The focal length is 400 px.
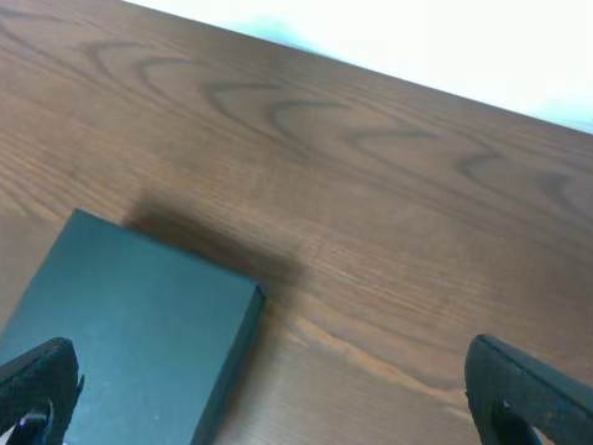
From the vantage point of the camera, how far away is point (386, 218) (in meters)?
0.460

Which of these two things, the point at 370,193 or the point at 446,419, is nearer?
the point at 446,419

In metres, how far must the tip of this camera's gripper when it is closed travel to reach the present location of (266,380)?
0.334

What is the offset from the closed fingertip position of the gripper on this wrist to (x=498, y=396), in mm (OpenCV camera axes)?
(47, 0, -12)

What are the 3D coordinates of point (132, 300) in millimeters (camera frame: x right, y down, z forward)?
(-147, 70, 349)

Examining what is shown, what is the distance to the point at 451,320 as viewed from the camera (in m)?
0.420

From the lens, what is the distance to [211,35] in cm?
56.1

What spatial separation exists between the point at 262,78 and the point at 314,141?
12.0 centimetres

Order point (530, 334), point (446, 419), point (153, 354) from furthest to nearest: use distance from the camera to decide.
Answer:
1. point (530, 334)
2. point (446, 419)
3. point (153, 354)

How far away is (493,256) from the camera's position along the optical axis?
44.3cm

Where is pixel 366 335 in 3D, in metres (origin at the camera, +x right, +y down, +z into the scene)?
(0.070, 0.116, 0.417)

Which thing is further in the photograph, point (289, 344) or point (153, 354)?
point (289, 344)

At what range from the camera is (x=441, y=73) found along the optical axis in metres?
0.506

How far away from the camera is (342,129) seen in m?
0.502

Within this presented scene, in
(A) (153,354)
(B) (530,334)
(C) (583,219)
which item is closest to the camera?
(A) (153,354)

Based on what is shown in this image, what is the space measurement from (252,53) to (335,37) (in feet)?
0.373

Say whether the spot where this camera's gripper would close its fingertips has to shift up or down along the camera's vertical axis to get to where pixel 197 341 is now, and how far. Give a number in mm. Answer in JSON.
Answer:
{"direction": "down", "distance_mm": 68}

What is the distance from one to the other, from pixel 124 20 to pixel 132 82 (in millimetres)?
120

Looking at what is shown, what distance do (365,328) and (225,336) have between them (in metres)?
0.154

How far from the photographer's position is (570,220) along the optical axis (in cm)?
45.4

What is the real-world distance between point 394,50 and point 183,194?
1.035 feet

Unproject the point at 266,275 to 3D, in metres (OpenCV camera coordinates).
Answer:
(-0.034, 0.058, 0.440)

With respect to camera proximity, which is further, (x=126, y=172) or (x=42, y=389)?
(x=126, y=172)

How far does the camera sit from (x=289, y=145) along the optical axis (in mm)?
496

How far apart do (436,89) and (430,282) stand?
0.248 meters

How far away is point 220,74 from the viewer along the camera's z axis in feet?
1.760

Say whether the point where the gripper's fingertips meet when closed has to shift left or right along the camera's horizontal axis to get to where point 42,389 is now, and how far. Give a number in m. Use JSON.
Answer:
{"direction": "left", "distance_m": 0.047}
